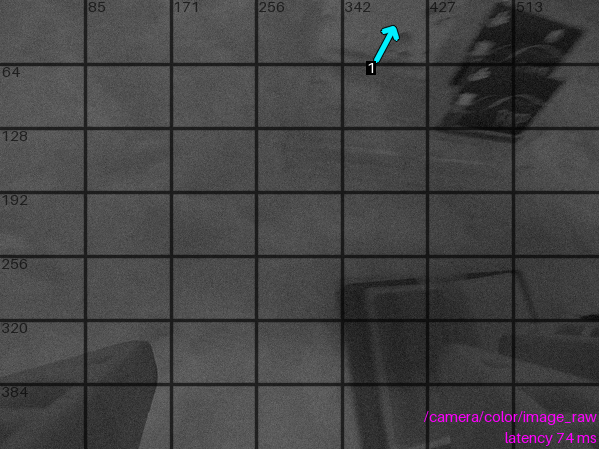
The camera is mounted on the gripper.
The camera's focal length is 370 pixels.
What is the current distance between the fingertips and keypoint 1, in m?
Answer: 0.208
